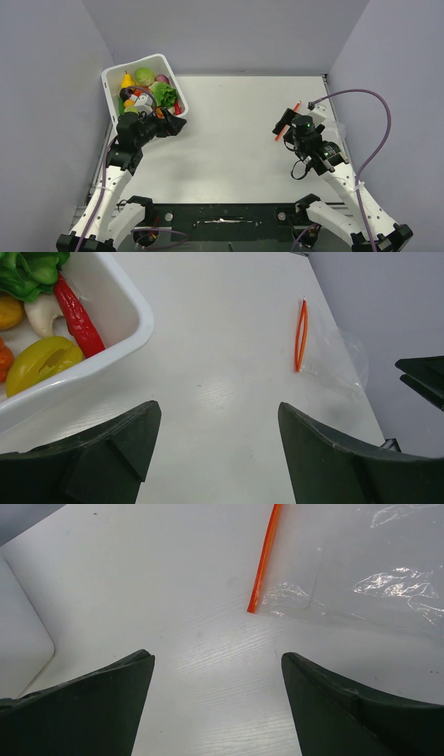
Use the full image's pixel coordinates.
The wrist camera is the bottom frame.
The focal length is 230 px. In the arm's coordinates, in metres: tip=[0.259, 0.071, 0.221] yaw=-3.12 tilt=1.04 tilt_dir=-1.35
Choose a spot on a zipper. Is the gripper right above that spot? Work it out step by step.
Zipper: pixel (264, 559)
Spot straight below the gripper: (261, 658)
Error right in the picture ≈ 0.007 m
Error up in the picture ≈ 0.161 m
Picture right, in the arm's axes = (cos(yaw), sin(yaw)) = (cos(-3.12), sin(-3.12)) = (-1.000, -0.022)
Picture up, in the arm's axes = (-sin(yaw), cos(yaw)) = (0.022, -1.000)
Move = error right × picture right + error up × picture up = 0.007 × (-1.000, -0.022) + 0.161 × (0.022, -1.000) = (-0.003, -0.161) m
Goal = tip + move = (0.259, 0.071) + (-0.003, -0.161) = (0.256, -0.090) m
Length of the move = √((-0.003)² + (-0.161)²) = 0.161 m
Lined up (within 0.02 m)? 0.161 ≥ 0.02, so no
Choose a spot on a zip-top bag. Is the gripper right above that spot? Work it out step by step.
Zip-top bag: pixel (366, 572)
Spot straight below the gripper: (261, 658)
Error right in the picture ≈ 0.152 m
Error up in the picture ≈ 0.124 m
Picture right, in the arm's axes = (cos(yaw), sin(yaw)) = (cos(-3.12), sin(-3.12)) = (-1.000, -0.022)
Picture up, in the arm's axes = (-sin(yaw), cos(yaw)) = (0.022, -1.000)
Move = error right × picture right + error up × picture up = 0.152 × (-1.000, -0.022) + 0.124 × (0.022, -1.000) = (-0.149, -0.127) m
Goal = tip + move = (0.259, 0.071) + (-0.149, -0.127) = (0.110, -0.056) m
Length of the move = √((-0.149)² + (-0.127)²) = 0.196 m
Lined up (within 0.02 m)? 0.196 ≥ 0.02, so no
